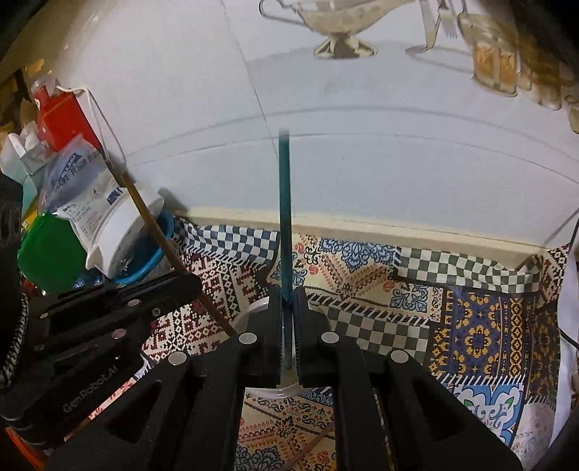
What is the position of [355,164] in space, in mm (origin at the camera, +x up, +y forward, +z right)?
(82, 227, 80)

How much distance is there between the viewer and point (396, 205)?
247 millimetres

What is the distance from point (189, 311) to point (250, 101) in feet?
1.00

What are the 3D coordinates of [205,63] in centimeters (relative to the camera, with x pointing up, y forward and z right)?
(19.2, 17.7, -8.5)

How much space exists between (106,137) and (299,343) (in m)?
0.52

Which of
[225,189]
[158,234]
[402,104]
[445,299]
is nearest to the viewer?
[158,234]

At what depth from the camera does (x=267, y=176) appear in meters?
0.29

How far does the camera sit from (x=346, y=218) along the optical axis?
0.30 m

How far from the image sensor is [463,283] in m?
0.22

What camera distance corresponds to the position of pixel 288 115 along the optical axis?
8.19 inches

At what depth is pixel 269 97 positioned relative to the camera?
19.7 cm

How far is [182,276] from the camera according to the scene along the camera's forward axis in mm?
126

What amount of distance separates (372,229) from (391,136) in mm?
132

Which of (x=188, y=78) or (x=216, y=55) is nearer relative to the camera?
(x=216, y=55)

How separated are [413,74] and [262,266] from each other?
1.015ft

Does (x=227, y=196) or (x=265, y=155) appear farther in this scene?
(x=227, y=196)

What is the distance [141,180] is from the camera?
0.41 metres

